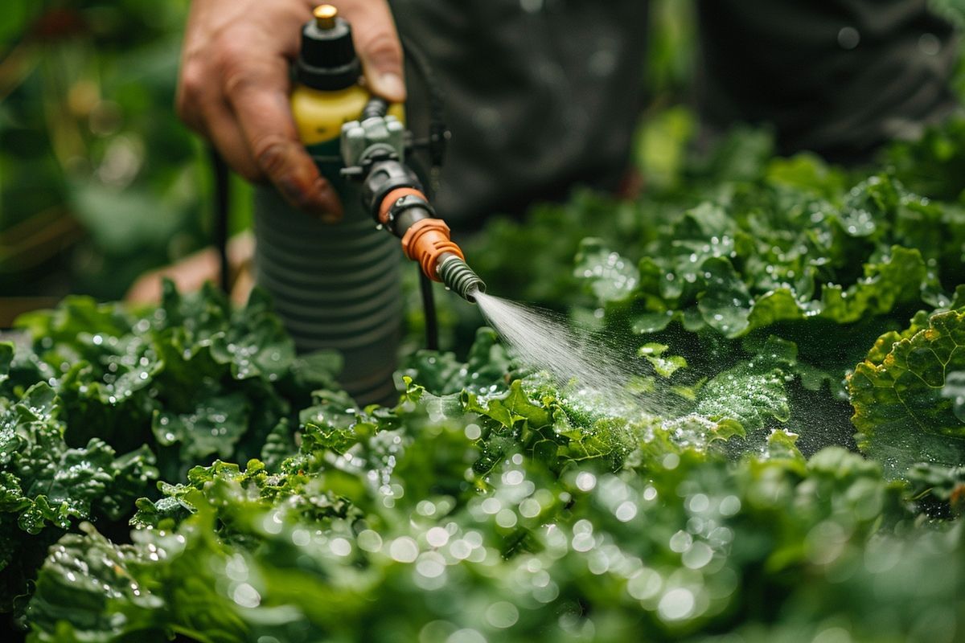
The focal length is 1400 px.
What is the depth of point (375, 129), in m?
0.813
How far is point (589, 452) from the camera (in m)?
0.745
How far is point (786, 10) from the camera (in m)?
1.187
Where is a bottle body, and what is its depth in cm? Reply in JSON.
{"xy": [333, 260], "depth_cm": 90.6}
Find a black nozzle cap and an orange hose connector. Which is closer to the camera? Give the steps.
Black nozzle cap: pixel (327, 57), depth ≈ 83.3 cm
Orange hose connector: pixel (429, 245), depth ≈ 75.2 cm
Comparison: 75.2 < 83.3
Closer to the camera: orange hose connector
